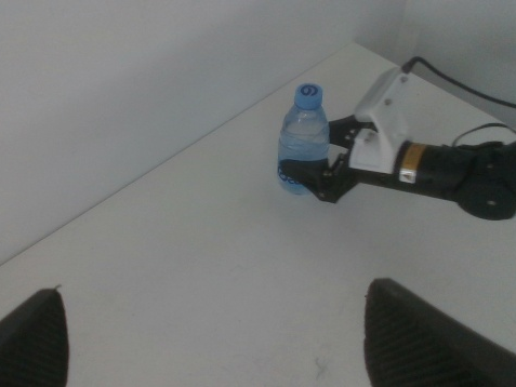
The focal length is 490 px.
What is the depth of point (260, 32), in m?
0.731
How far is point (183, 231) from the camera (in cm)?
68.1
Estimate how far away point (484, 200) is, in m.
0.478
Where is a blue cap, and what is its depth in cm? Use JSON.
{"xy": [309, 91], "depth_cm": 58.3}
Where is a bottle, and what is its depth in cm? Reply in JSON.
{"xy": [304, 134], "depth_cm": 60.0}
